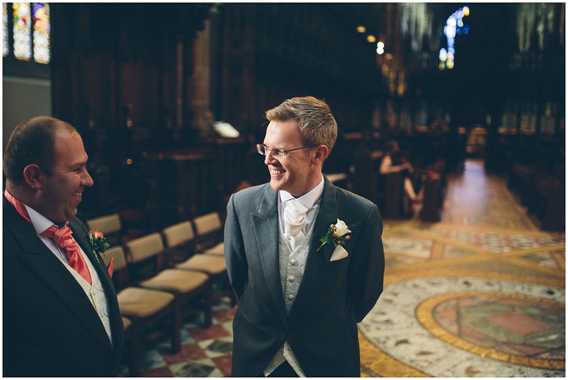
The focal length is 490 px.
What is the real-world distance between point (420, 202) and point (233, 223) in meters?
9.58

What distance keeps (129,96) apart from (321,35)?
912cm

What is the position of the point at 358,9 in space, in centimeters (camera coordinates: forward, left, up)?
(1955, -296, 720)

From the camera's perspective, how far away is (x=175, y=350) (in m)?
3.87

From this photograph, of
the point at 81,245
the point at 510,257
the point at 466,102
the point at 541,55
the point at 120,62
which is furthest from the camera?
the point at 466,102

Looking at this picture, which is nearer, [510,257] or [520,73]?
[510,257]

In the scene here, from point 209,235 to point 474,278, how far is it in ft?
10.5

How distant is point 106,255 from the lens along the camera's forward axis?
11.2ft

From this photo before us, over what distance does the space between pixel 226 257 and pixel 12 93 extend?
1000 centimetres

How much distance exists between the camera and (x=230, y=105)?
1223 cm

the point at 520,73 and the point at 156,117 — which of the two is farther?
the point at 520,73

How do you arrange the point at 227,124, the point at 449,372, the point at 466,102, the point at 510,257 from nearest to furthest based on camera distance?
the point at 449,372 → the point at 510,257 → the point at 227,124 → the point at 466,102

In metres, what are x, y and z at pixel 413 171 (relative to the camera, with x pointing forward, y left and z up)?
(11.80, -3.13, 0.45)

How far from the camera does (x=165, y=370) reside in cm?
360

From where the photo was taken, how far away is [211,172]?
6.84 metres

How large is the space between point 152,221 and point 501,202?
29.7ft

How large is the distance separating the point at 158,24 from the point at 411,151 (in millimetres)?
13979

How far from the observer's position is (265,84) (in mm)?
13367

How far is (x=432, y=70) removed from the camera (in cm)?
2417

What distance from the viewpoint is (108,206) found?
222 inches

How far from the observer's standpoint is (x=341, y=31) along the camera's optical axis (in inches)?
732

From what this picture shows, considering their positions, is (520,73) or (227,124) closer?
(227,124)

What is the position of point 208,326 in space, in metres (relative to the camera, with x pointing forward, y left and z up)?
(4.38, 0.67, -1.22)
